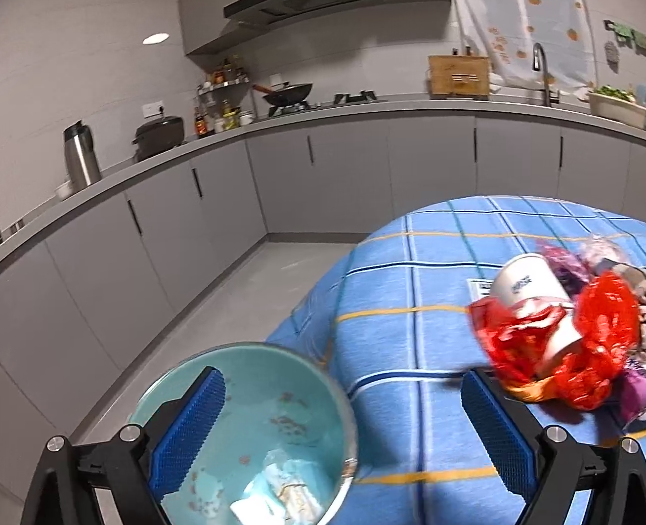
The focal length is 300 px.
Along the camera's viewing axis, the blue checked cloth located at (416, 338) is 9.4 inches out.
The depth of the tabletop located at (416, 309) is 10.7 inches.
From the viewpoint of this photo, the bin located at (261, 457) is 14.0 inches away.
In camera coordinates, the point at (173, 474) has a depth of 2.4 inches.
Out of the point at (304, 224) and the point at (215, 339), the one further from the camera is the point at (304, 224).
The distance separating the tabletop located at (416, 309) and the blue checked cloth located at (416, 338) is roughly 1.6 inches.
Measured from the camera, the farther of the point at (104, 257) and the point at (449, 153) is the point at (449, 153).
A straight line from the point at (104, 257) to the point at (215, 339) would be 23.3 inches long.
